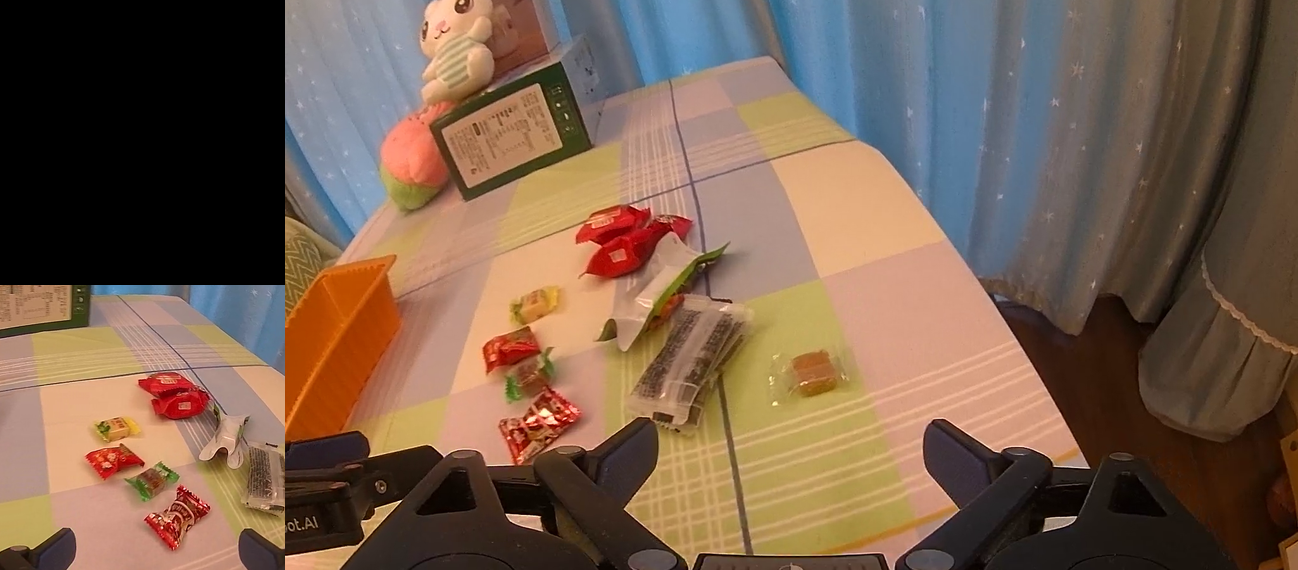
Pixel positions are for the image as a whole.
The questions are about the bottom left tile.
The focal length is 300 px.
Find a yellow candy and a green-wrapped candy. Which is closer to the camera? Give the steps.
Yellow candy: at (117, 429), depth ≈ 30.6 cm
Green-wrapped candy: at (152, 482), depth ≈ 26.1 cm
Comparison: 26.1 < 30.6
Closer to the camera: green-wrapped candy
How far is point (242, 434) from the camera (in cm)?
32.2
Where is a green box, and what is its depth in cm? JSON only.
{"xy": [33, 299], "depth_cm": 42.3}
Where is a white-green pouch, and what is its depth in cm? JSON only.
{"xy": [227, 443], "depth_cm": 29.6}
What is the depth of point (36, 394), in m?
0.35
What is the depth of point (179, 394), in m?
0.34
